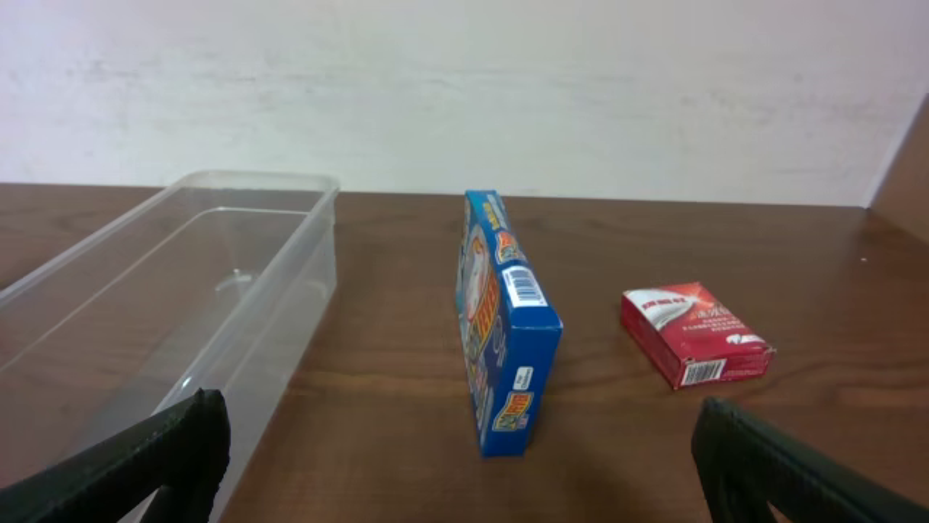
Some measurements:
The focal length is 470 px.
> Should the hand be moved left or right to match up with the snack box at [508, 318]?
right
> How far do the fingertips need to slide left or right to match up with the container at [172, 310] in cm? Count left as positive.
22.8
> How far should I advance the hand so its fingertips are level with the container in cm?
24.4
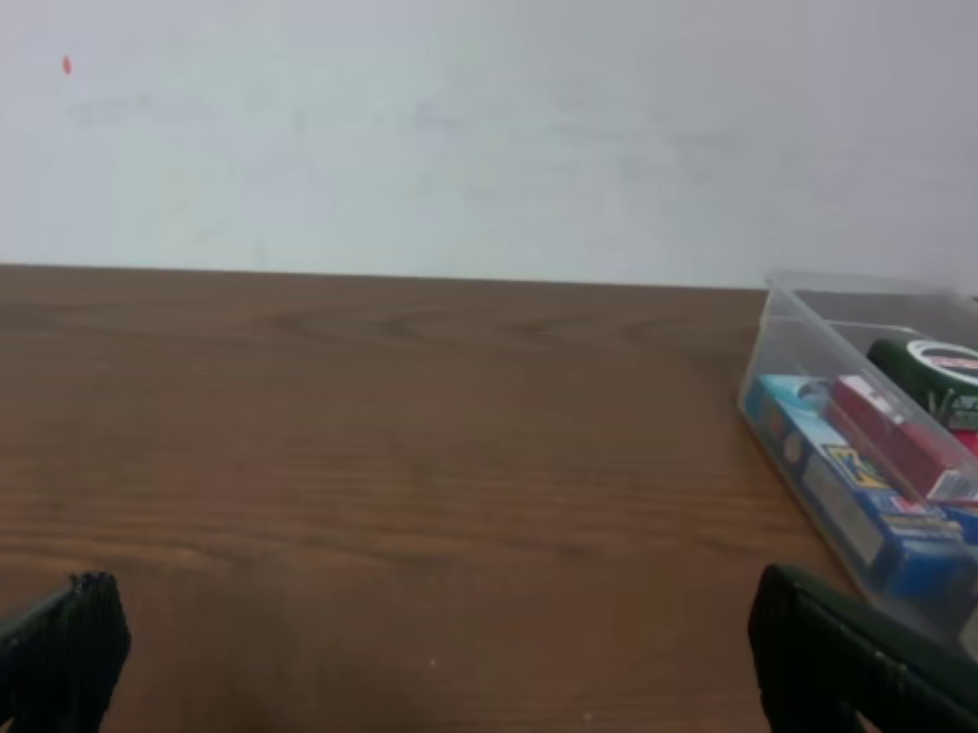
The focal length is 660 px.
> Should the hand be moved left or right to match up with the container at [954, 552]?
right
> How far do the fingertips need to slide left or right to match up with the dark green Zam-Buk box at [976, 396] in cm? Use signs: + is left.
-28.3
> How far should I advance the hand so its fingertips are level with the dark green Zam-Buk box in cm?
22.3
